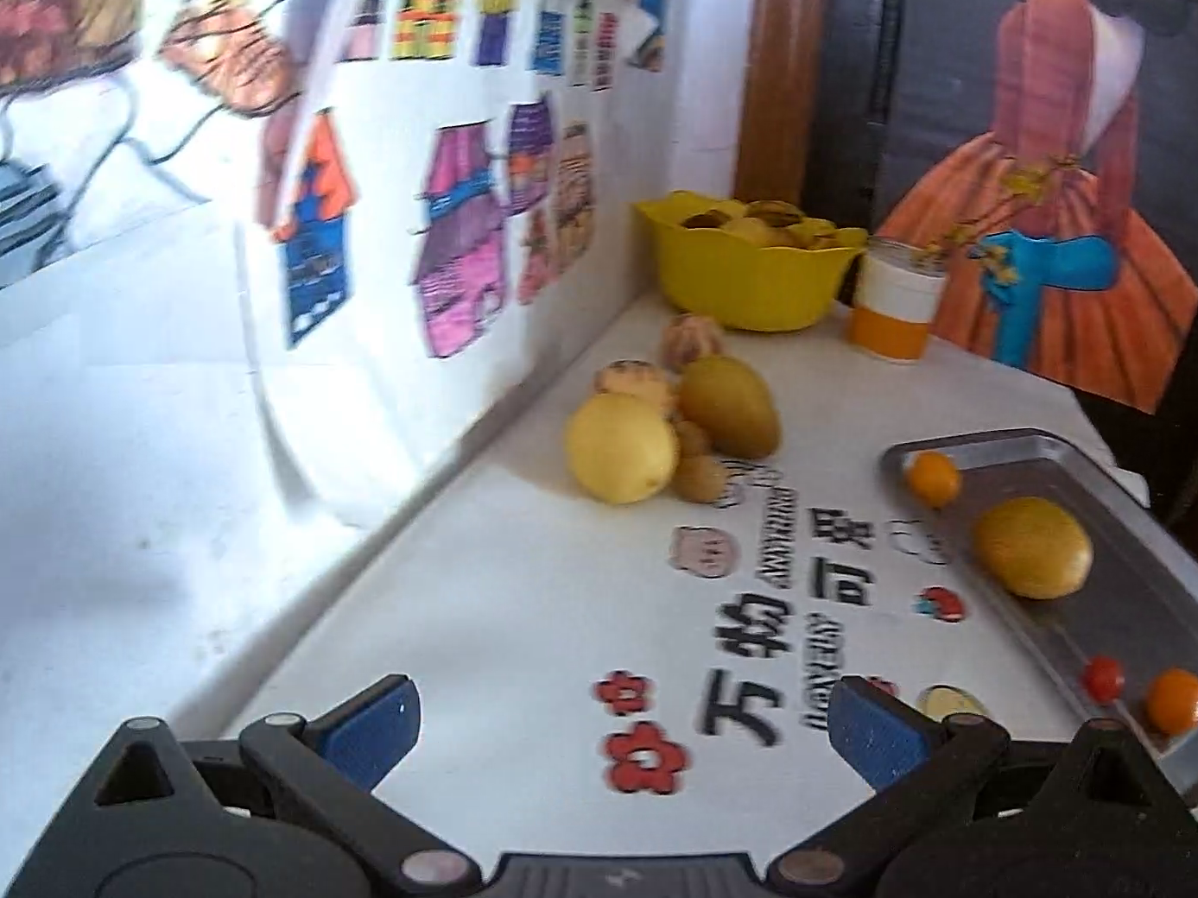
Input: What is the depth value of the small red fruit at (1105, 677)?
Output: ~23.6 cm
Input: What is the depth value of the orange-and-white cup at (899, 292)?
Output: ~50.4 cm
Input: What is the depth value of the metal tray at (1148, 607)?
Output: ~29.5 cm
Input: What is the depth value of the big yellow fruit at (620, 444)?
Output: ~31.0 cm
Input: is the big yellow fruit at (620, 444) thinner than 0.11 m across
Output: yep
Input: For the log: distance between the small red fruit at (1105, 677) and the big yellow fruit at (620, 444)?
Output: ~26.7 cm
